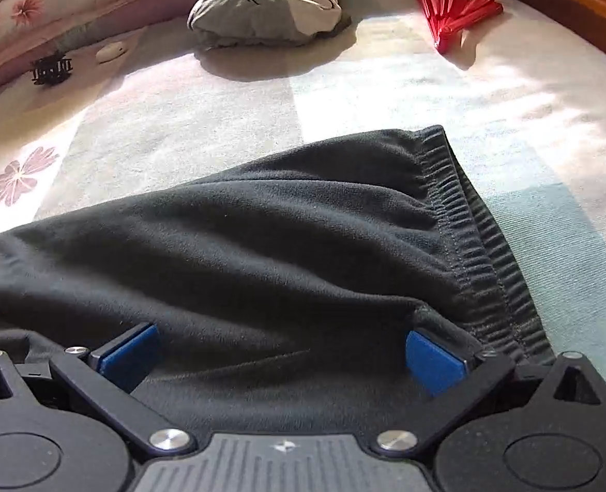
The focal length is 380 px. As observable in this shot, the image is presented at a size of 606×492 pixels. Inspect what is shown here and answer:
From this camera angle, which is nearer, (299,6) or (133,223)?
(133,223)

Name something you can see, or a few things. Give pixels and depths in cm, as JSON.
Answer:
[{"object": "bed", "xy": [402, 91], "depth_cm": 32.8}, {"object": "trousers", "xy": [246, 246], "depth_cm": 19.8}, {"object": "red folded fan", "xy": [453, 14], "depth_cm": 43.4}, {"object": "crumpled grey-green garment", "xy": [267, 3], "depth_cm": 38.7}]

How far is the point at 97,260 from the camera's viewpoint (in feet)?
0.676

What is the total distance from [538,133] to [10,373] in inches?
13.78

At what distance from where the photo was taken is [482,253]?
0.176 meters

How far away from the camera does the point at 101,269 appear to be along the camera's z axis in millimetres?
204

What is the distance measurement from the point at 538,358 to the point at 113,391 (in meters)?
0.166

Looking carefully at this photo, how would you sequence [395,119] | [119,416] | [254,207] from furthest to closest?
[395,119], [254,207], [119,416]

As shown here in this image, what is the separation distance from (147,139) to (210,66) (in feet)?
0.498

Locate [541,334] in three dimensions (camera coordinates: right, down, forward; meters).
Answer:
(0.113, 0.042, 0.153)

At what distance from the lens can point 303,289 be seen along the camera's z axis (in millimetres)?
178

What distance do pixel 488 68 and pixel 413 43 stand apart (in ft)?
0.332

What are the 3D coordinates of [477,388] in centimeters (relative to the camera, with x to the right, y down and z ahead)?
(3.8, 3.1, 7.4)

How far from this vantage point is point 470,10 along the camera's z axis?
0.441 m

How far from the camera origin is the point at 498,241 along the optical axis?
18.1cm

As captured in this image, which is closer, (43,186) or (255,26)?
(43,186)

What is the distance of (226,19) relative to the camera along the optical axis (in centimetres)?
40.5

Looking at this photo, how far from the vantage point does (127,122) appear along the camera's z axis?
356mm
